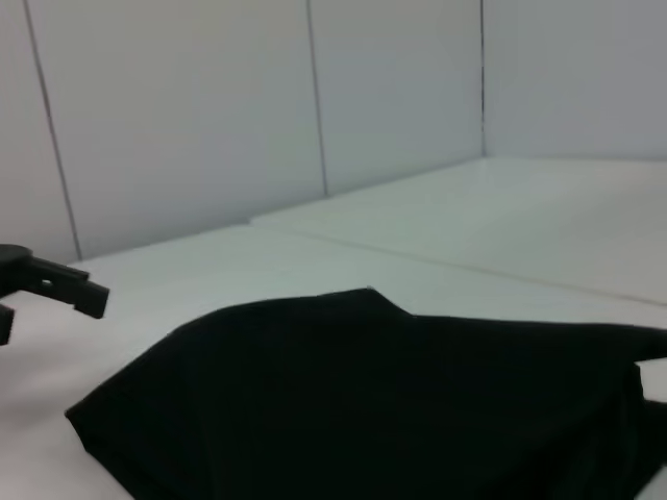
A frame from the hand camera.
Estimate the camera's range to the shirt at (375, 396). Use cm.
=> 36 centimeters
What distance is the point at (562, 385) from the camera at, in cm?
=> 35 centimeters
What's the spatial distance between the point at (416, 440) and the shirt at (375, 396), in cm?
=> 5 centimeters
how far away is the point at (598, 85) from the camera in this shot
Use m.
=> 1.07 meters
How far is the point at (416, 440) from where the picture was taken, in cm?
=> 32 centimeters
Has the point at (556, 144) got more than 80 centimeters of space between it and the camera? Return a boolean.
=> True
